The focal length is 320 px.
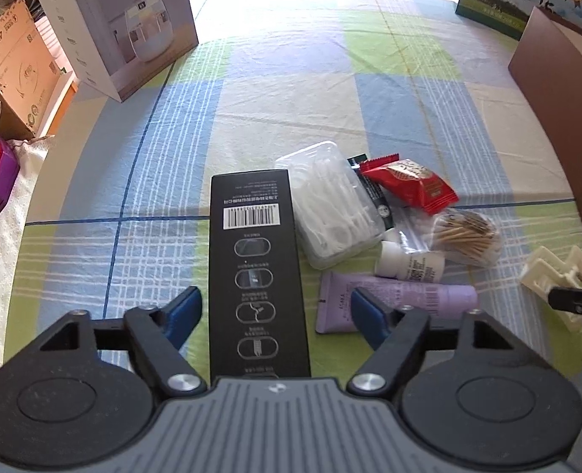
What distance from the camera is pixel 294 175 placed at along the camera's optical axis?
0.22 metres

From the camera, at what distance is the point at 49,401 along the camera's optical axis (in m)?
0.04

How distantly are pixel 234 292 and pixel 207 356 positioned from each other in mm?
87

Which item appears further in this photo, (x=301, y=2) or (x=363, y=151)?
(x=301, y=2)

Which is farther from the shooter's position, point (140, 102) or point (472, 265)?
point (140, 102)

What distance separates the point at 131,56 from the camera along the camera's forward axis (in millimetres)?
268

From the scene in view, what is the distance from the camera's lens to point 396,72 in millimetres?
314

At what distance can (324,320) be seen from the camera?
0.21 meters

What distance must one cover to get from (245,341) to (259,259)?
0.04 meters

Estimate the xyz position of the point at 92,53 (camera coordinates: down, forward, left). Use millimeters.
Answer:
(-186, 235, 203)

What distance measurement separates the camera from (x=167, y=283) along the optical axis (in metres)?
0.22

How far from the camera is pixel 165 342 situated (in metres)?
0.08

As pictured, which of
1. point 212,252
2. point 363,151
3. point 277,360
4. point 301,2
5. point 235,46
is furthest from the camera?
point 301,2

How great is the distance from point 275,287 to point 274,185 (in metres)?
0.06

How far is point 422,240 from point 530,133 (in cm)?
24.4

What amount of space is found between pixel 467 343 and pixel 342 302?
0.14 m

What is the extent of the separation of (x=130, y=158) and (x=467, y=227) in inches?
11.64

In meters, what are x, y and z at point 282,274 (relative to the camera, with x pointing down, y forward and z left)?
(0.017, 0.143, 0.004)

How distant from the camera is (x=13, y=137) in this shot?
65.8cm

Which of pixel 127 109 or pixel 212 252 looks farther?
pixel 127 109

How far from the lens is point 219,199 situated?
161 millimetres

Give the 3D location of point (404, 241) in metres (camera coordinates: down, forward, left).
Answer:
(0.004, 0.204, -0.077)

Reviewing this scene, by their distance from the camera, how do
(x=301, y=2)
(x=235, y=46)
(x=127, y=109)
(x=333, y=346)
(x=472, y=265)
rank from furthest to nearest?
(x=301, y=2) → (x=235, y=46) → (x=127, y=109) → (x=472, y=265) → (x=333, y=346)
